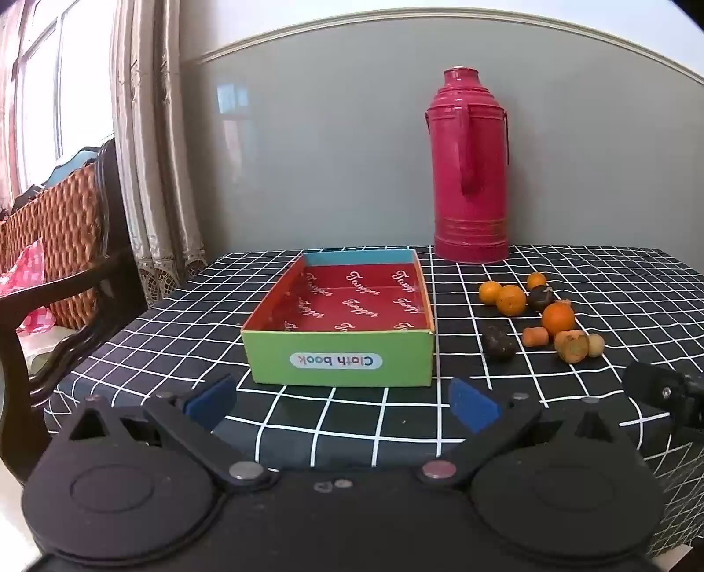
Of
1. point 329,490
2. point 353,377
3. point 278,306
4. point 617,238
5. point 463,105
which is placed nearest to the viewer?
point 329,490

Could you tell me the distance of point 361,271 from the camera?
46.8 centimetres

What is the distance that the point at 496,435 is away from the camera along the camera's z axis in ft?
0.225

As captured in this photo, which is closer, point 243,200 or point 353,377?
point 353,377

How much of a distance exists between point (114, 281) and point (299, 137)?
576 millimetres

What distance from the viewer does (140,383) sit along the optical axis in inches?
11.59

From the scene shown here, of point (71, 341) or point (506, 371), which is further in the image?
point (71, 341)

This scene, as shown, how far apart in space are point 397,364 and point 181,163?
0.678m

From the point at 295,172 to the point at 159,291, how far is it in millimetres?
419

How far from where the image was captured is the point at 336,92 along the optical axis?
59.8 cm

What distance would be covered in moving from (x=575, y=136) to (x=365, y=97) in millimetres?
469

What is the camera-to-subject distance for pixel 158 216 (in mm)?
636

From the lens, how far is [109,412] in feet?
0.232

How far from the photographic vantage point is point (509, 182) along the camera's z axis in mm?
596

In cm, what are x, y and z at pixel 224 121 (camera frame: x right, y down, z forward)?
(-29.0, -42.3, 66.4)

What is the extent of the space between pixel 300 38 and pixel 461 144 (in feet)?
1.502

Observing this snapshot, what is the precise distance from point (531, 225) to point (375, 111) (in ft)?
1.346

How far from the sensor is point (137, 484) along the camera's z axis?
4.8 cm

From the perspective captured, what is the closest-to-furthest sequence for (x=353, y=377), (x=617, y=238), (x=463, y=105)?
1. (x=353, y=377)
2. (x=463, y=105)
3. (x=617, y=238)

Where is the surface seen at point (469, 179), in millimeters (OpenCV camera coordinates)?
(193, -186, 462)

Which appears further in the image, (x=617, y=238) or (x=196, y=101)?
(x=196, y=101)

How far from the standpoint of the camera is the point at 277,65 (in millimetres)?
591

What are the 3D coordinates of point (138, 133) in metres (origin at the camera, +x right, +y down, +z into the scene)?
(-0.461, -0.369, 0.555)
